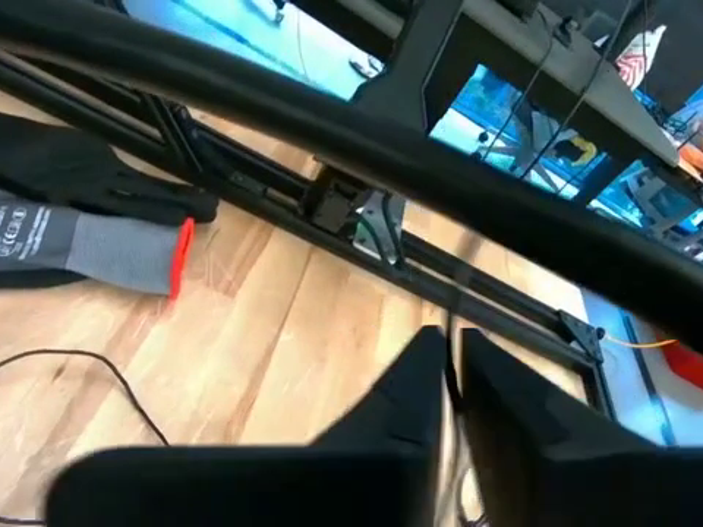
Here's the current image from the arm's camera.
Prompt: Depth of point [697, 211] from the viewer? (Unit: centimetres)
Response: 257.7 centimetres.

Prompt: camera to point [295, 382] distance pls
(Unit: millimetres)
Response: 376 millimetres.

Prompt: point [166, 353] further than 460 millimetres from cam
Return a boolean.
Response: False

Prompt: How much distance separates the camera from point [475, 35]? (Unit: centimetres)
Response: 64.2 centimetres.

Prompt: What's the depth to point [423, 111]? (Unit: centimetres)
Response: 40.7 centimetres.

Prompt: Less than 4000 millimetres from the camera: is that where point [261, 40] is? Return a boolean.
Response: True

